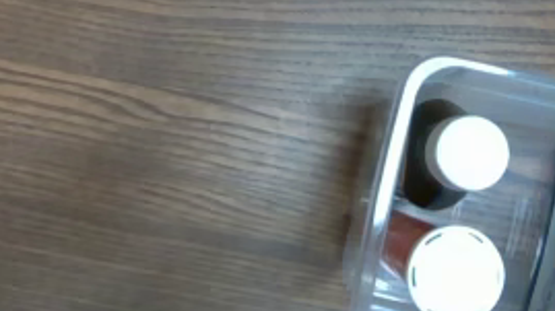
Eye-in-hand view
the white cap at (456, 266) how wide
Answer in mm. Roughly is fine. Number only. 34
